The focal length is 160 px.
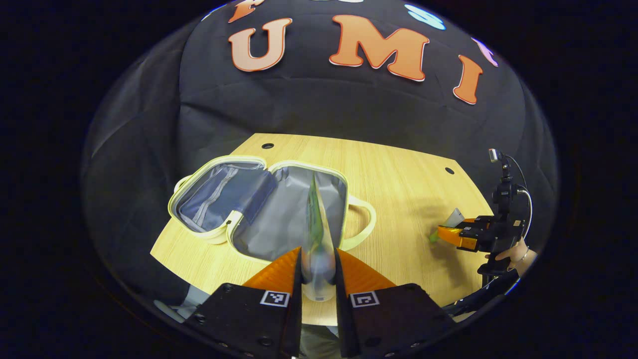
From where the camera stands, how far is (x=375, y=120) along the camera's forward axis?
0.611 metres

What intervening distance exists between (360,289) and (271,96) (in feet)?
2.482

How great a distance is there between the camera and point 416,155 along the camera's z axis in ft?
2.194

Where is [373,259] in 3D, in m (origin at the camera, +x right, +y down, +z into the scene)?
(0.123, 0.193, 0.300)

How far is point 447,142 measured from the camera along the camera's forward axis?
1.964 ft

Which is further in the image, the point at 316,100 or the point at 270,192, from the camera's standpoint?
the point at 316,100

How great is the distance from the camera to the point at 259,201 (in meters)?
0.366

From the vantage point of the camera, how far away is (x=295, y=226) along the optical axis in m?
0.355

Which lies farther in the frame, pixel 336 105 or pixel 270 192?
pixel 336 105

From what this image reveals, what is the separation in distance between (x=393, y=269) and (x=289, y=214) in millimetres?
291

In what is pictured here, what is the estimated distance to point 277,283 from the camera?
0.082 metres

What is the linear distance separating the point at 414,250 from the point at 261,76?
0.875 m

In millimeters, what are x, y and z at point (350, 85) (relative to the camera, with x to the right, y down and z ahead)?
(125, -431, 503)

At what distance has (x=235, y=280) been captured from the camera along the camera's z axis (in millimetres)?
236

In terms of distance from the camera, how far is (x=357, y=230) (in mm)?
360

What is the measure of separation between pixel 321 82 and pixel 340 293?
2.219 feet

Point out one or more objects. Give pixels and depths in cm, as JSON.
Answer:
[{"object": "tabletop", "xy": [398, 169], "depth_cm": 57.4}, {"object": "open suitcase", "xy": [259, 210], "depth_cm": 36.4}]

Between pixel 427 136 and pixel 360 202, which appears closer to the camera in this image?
pixel 360 202
